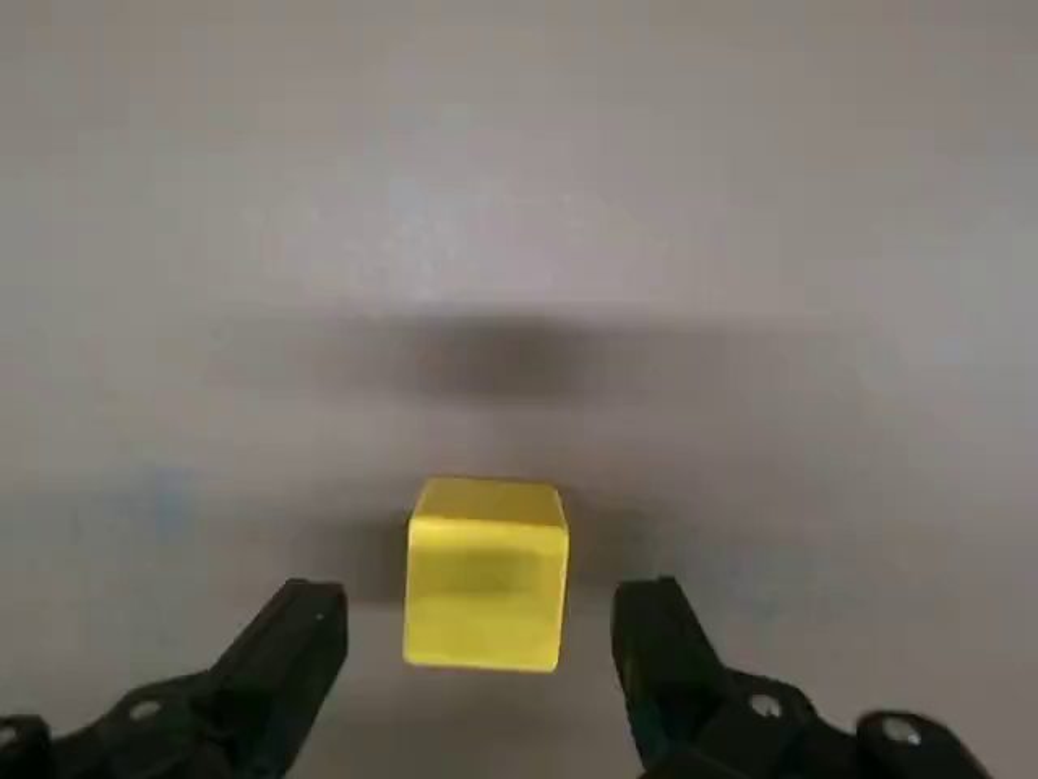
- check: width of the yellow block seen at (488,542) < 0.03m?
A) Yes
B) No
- B
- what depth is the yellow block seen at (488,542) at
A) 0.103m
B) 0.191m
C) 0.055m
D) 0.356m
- B
